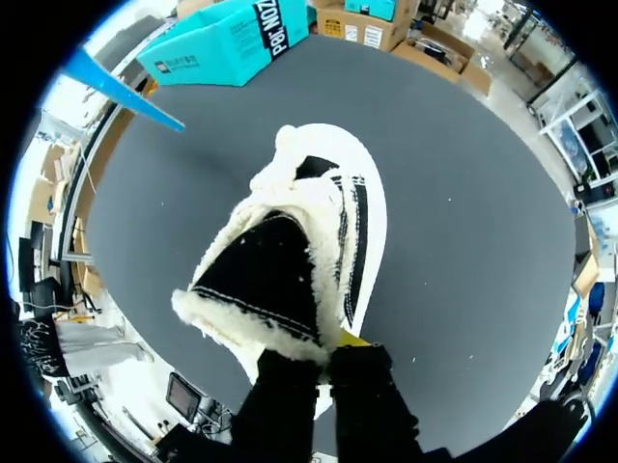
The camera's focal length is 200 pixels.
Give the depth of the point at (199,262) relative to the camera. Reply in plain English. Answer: The point at (199,262) has a depth from the camera of 8.8 inches.
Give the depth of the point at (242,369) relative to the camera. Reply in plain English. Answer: In this image, the depth of the point at (242,369) is roughly 8.2 inches.
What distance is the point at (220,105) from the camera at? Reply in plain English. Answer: The z-distance from the camera to the point at (220,105) is 9.7 inches.
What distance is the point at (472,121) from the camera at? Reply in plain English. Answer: The point at (472,121) sits 9.1 inches from the camera.
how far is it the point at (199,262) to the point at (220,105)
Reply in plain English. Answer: The estimated distance from the point at (220,105) to the point at (199,262) is 10.2 inches.
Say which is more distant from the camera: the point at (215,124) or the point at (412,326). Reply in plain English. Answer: Measured from the camera, the farther of the point at (215,124) and the point at (412,326) is the point at (215,124).
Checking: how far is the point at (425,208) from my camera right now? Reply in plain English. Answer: Measured from the camera, the point at (425,208) is 8.6 inches away.
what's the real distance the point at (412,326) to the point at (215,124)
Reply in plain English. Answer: A straight line from the point at (412,326) to the point at (215,124) would be 15.5 inches long.
